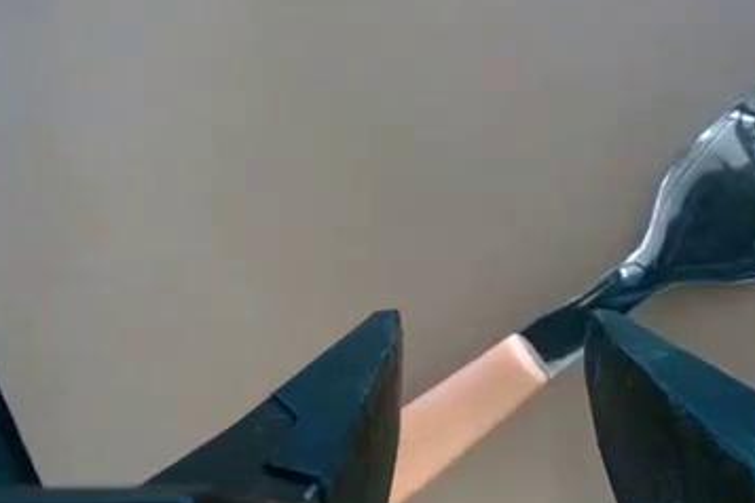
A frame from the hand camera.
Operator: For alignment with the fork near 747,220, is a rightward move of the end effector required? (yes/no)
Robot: Yes.
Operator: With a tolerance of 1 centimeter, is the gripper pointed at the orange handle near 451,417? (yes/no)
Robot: No.
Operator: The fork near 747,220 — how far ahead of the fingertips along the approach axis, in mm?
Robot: 9
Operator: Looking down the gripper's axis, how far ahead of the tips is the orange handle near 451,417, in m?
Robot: 0.017
